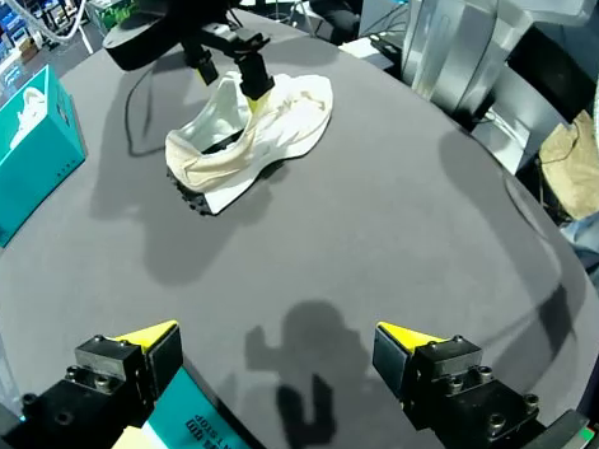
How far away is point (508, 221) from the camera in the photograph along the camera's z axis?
0.36 m

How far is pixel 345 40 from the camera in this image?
4.115ft

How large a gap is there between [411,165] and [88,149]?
606 mm

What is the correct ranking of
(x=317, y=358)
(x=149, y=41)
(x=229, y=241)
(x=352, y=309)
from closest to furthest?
(x=149, y=41) → (x=317, y=358) → (x=352, y=309) → (x=229, y=241)

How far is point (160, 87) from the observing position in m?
0.48

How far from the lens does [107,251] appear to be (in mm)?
322

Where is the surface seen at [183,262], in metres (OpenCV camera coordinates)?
(-0.149, 0.049, 0.322)

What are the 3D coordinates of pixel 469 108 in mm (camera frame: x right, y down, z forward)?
(583, -396, 722)

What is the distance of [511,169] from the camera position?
689mm

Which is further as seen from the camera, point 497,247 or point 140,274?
point 497,247

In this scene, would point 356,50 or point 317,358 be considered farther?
point 356,50

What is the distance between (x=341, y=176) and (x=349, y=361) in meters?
0.25

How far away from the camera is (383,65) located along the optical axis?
0.88 meters

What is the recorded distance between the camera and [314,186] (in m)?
0.37

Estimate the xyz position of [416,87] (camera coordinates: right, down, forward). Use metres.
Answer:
(0.383, -0.448, 0.736)

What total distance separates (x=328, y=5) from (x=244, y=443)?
1.84m

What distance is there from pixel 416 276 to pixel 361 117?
0.28m

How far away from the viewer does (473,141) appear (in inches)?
16.83

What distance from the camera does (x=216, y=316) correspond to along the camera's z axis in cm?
29.5

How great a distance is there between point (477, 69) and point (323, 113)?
1.992 ft

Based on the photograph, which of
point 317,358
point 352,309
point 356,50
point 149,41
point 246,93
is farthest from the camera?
point 356,50

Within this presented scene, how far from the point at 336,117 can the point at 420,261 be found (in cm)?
27.0

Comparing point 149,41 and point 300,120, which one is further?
point 300,120
